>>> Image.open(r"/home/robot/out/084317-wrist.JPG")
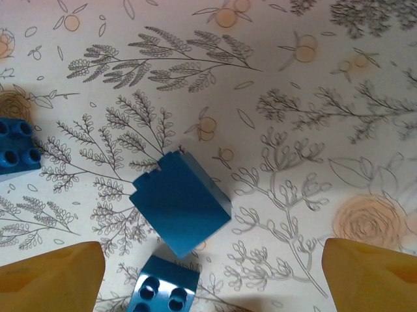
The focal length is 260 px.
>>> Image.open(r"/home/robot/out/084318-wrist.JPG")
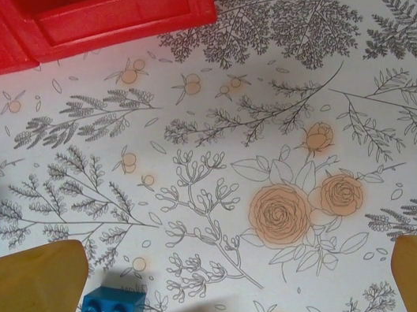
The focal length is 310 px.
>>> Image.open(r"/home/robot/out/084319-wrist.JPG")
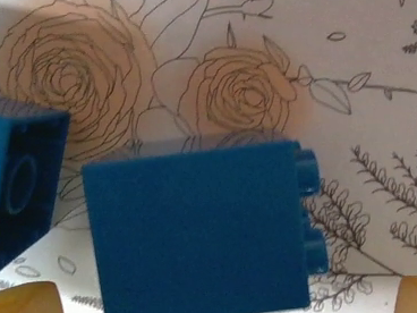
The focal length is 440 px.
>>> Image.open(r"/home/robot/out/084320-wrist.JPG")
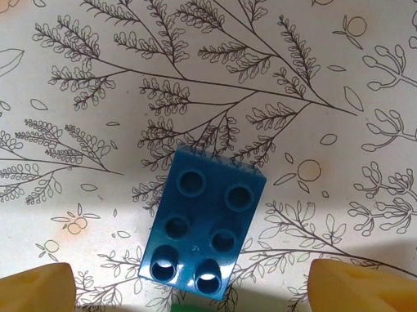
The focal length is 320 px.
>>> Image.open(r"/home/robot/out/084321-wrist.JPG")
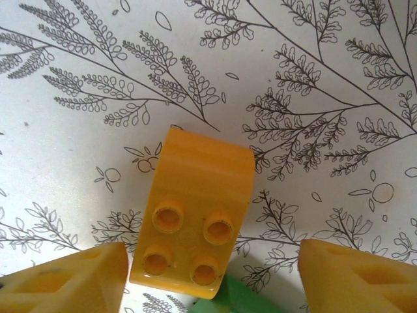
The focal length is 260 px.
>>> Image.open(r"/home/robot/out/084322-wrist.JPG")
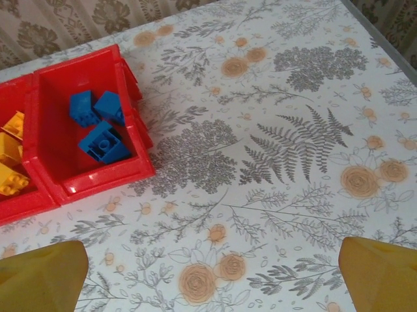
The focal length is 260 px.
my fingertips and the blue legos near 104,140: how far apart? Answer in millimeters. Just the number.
265
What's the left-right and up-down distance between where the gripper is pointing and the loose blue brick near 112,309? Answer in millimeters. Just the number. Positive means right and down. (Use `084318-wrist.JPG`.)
(-73, 95)
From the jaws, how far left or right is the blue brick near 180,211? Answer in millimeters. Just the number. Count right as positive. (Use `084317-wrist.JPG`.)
-15
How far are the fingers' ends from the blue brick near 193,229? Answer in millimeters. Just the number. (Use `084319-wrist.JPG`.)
24
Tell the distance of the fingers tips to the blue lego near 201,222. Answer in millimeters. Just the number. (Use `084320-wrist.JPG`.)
23
